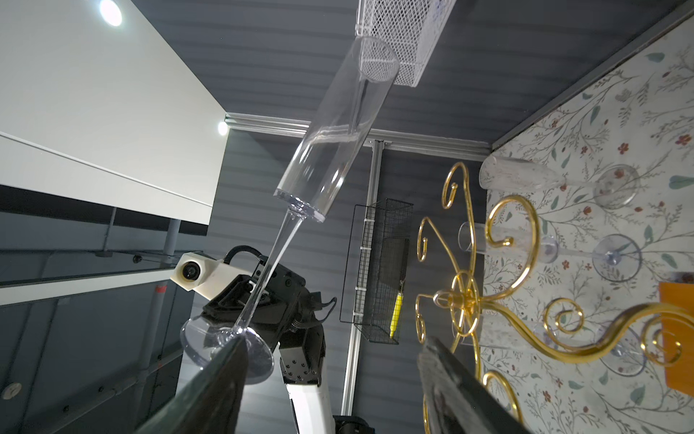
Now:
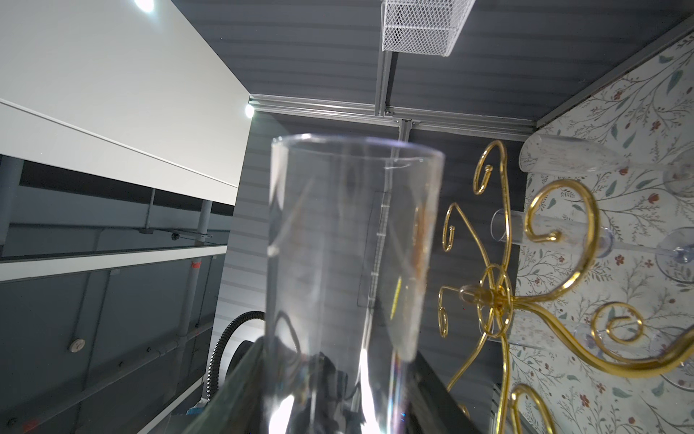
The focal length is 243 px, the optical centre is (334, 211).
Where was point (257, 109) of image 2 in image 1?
[233, 127]
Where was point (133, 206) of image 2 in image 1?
[90, 227]
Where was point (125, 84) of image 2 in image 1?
[88, 98]
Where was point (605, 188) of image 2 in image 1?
[550, 203]
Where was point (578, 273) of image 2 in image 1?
[528, 269]
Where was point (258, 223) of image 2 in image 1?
[235, 242]
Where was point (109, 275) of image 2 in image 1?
[56, 305]
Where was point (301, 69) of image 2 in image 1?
[279, 91]
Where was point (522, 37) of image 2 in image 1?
[476, 72]
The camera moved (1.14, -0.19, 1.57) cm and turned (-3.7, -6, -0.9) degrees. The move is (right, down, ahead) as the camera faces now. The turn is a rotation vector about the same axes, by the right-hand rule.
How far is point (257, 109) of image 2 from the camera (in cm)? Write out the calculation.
Match in image 1: (233, 127)
Lens distortion: small
Corrected for the turn = (233, 127) rotated by (3.7, 6, 0.9) degrees = (261, 111)
Parallax in x = 261 − 257 = 4 px, too small to triangulate
Estimated depth ≈ 91.4 cm
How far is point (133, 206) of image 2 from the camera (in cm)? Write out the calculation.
Match in image 1: (90, 227)
Lens distortion: small
Corrected for the turn = (90, 227) rotated by (3.7, 6, 0.9) degrees = (137, 207)
Parallax in x = 137 − 133 = 4 px, too small to triangulate
Estimated depth ≈ 215.1 cm
